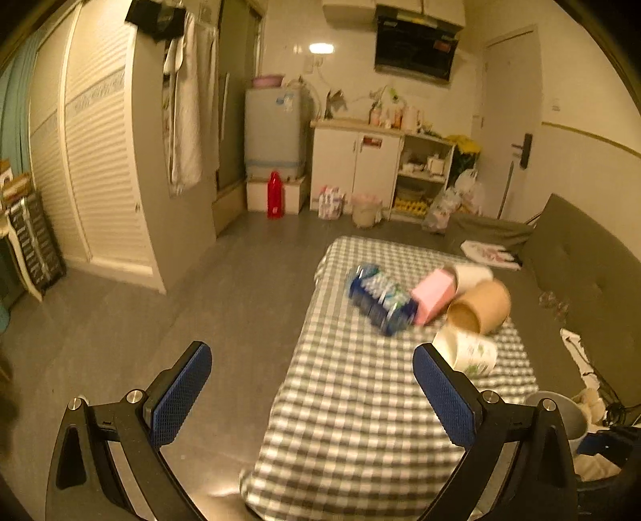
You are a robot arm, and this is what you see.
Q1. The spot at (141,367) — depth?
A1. about 30.2 inches

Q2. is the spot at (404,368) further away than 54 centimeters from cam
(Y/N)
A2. N

